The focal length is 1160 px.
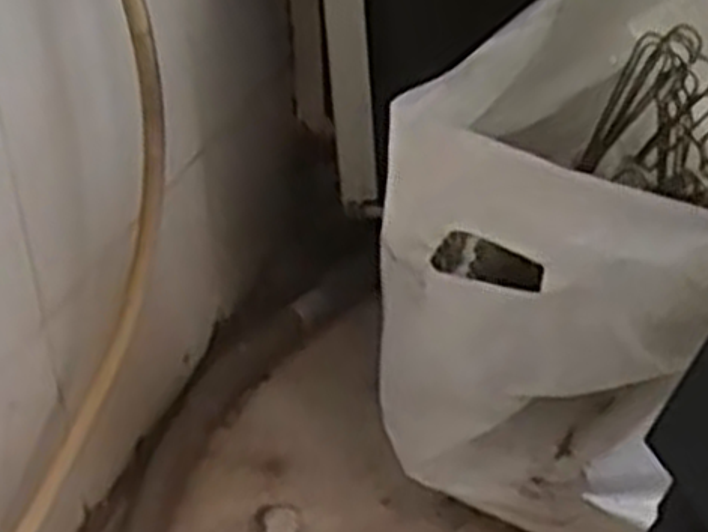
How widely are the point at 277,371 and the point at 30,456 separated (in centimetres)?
34.0

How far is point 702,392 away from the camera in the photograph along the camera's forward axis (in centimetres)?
60.9

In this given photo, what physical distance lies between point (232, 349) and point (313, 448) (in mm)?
172

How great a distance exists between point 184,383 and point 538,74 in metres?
0.499

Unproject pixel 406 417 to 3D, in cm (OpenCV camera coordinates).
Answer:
(3.8, 11.1, 85.3)

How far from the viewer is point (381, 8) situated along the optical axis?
1.145m

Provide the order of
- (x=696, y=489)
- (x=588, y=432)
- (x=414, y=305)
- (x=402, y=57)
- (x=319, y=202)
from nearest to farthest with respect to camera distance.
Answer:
(x=696, y=489) → (x=414, y=305) → (x=588, y=432) → (x=402, y=57) → (x=319, y=202)

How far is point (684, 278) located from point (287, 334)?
22.65 inches

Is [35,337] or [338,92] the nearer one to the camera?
[35,337]

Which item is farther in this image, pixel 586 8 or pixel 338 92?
pixel 338 92

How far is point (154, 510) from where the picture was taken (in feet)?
3.461

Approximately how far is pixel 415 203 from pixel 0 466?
0.398 metres

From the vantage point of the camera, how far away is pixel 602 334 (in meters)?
0.754

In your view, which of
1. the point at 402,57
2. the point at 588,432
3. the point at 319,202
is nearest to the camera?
the point at 588,432

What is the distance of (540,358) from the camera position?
30.88 inches

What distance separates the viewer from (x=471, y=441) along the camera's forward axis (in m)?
0.864

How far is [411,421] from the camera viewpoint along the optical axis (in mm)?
855

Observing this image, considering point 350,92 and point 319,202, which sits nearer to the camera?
point 350,92

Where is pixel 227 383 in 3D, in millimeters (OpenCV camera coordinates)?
(-131, 122, 1195)

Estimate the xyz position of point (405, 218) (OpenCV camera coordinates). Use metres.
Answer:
(0.034, -0.031, 0.769)

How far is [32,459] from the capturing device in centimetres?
91.8

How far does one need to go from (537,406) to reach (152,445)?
0.431m

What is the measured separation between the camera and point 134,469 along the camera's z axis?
3.585 feet
